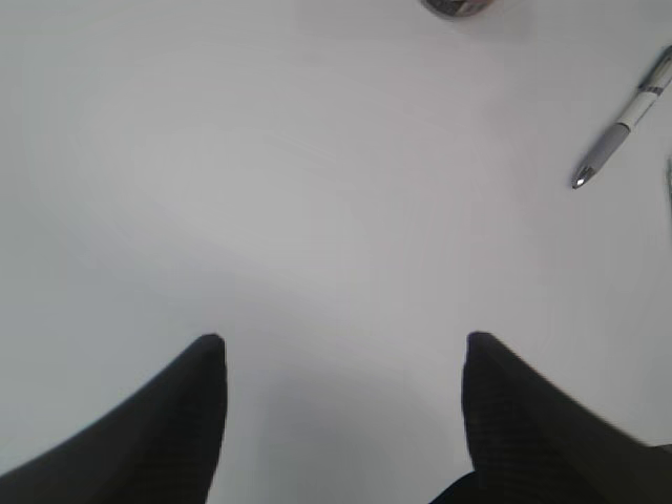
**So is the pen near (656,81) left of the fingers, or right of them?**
right

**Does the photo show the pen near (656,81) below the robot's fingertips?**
no

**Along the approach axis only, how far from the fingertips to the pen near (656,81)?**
roughly 25.8 centimetres

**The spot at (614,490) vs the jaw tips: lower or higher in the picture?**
lower

